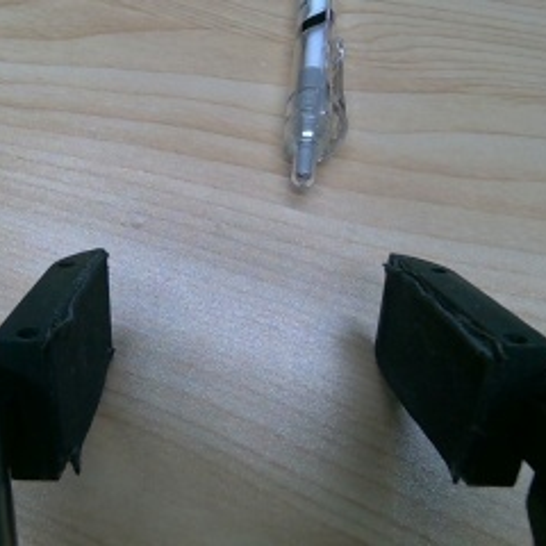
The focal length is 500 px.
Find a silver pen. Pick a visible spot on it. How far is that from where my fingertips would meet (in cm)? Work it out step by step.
Where the fingertips would meet: at (243, 301), depth ≈ 11.2 cm
Silver pen: at (317, 123), depth ≈ 12.7 cm
Forward = object depth - fingertip depth = 12.7 - 11.2 = 1.5 cm
Right of the fingertips ≈ 2.0 cm
Down from the fingertips ≈ -4.5 cm
Distance = sqrt(forward^2 + right^2 + down^2) = sqrt(1.5^2 + 2.0^2 + (-4.5)^2) = 5.1 cm
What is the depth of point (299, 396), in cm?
10.2
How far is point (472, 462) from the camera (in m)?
0.069
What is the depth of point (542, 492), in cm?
6.3
